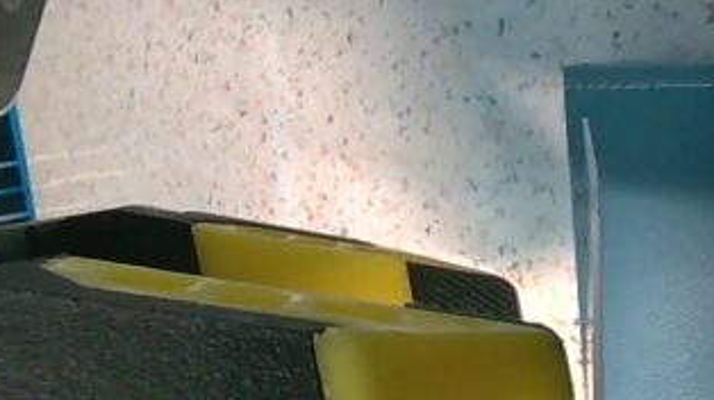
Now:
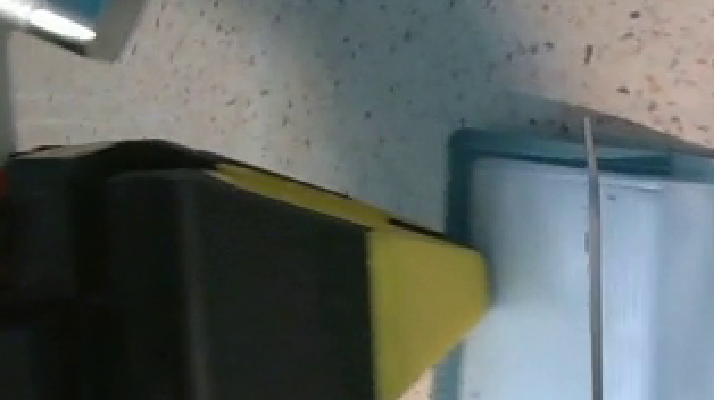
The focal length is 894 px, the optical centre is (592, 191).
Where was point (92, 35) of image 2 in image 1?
moved
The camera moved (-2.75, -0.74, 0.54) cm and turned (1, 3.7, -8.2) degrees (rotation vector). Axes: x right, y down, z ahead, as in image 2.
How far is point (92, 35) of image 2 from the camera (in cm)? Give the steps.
In image 1: it moved, so can't triangulate
Estimated depth: about 16.0 cm
